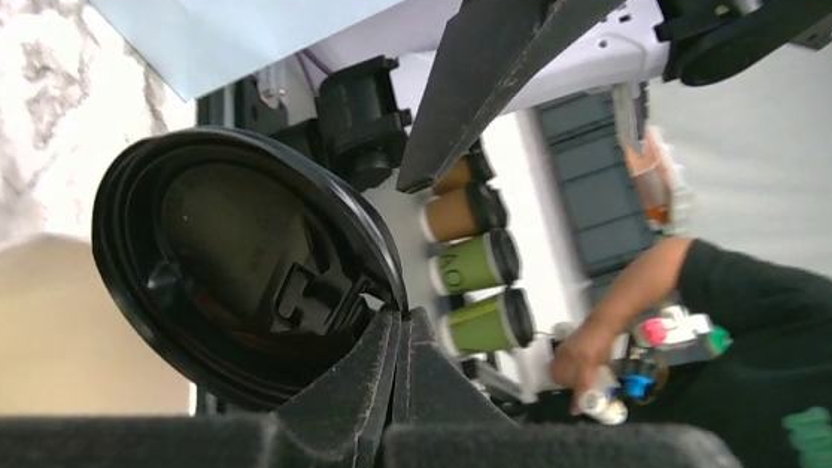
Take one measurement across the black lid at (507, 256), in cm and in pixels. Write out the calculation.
Physical span ≈ 7.7 cm
Opposite edges: (498, 229), (515, 280)
Span in pixels = √((515 − 498)² + (280 − 229)²) = 54 px
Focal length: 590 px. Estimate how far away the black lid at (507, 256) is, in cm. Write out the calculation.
Depth = focal length × physical span / span in pixels = 590 × 7.7 / 54 = 84.1 cm
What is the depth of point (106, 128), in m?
0.361
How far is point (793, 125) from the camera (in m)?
2.461
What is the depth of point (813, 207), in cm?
238.2
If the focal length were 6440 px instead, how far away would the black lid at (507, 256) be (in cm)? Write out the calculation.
Depth = focal length × physical span / span in pixels = 6440 × 7.7 / 54 = 918.3 cm
